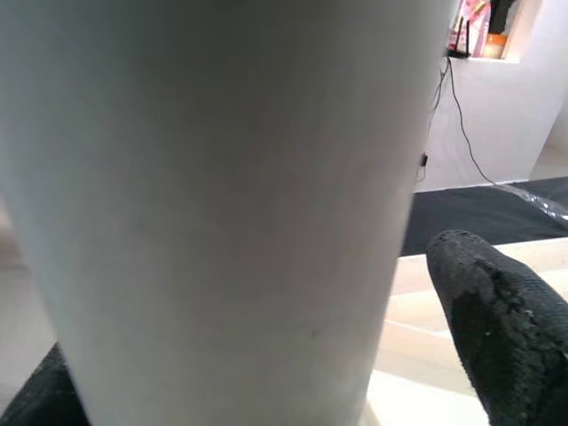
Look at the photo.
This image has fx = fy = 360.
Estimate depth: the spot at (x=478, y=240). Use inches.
3.6 inches

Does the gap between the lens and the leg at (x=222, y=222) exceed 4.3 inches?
no

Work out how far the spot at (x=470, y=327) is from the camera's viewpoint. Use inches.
2.9 inches

